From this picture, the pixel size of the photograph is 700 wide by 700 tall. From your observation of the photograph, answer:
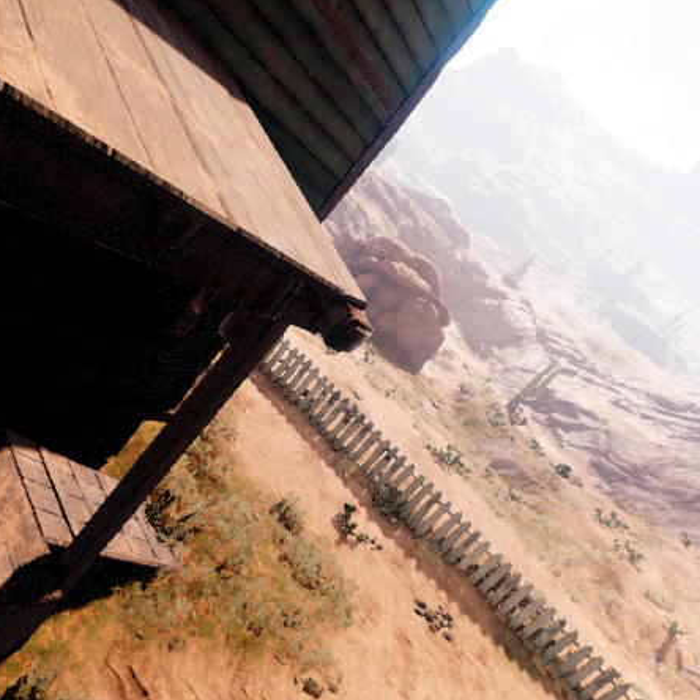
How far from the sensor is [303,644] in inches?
224

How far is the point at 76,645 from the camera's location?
151 inches

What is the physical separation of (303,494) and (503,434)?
21892 millimetres

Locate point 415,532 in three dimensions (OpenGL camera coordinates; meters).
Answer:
(1.31, -3.76, -10.44)

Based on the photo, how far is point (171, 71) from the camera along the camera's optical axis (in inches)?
84.2

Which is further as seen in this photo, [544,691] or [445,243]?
[445,243]

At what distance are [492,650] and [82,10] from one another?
990 cm

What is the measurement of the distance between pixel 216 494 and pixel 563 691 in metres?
7.19

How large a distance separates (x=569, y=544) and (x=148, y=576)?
14.9m

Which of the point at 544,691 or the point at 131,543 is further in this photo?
the point at 544,691

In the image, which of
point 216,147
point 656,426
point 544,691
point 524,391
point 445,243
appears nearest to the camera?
point 216,147

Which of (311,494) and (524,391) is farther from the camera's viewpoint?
(524,391)

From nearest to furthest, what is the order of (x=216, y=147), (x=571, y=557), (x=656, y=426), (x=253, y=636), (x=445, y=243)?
(x=216, y=147) < (x=253, y=636) < (x=571, y=557) < (x=656, y=426) < (x=445, y=243)

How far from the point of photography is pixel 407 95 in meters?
4.92

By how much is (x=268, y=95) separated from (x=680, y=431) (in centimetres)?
5474

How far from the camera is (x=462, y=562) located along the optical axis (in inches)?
395

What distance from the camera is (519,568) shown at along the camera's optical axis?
12.9 m

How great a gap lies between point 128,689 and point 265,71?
498 cm

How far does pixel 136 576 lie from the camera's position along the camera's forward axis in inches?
187

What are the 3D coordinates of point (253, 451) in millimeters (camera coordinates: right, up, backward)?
(-1678, -1741, -8447)

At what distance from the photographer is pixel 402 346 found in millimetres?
28054

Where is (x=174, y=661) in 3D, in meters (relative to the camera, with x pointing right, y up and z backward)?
(-1.59, -2.81, -4.35)

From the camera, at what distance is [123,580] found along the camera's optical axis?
456 cm
